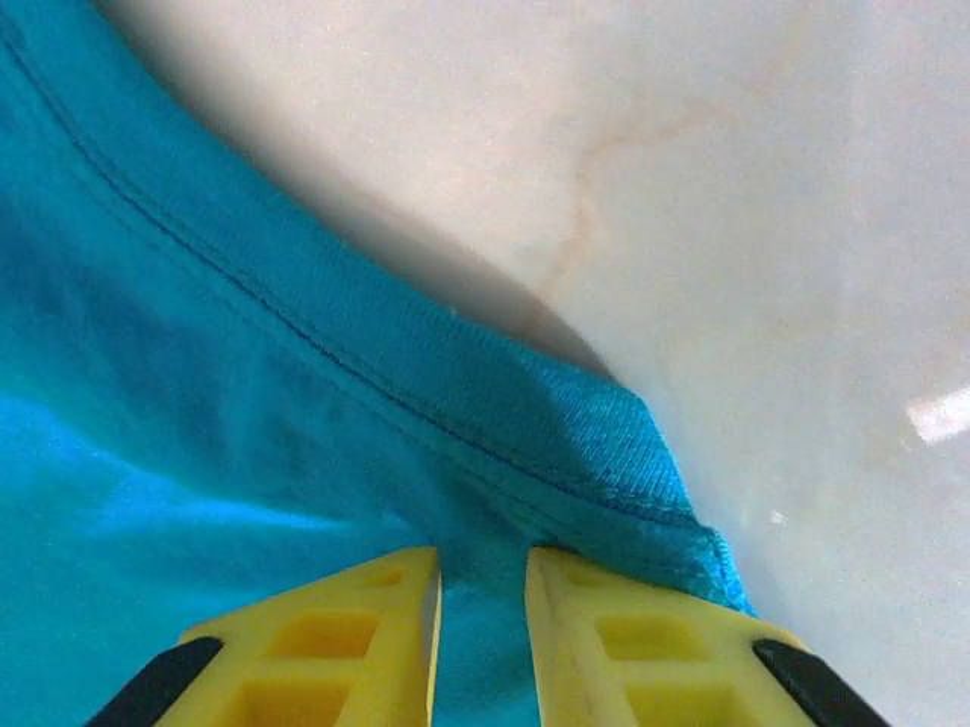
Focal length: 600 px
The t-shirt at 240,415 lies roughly 2 inches from the fingertips.
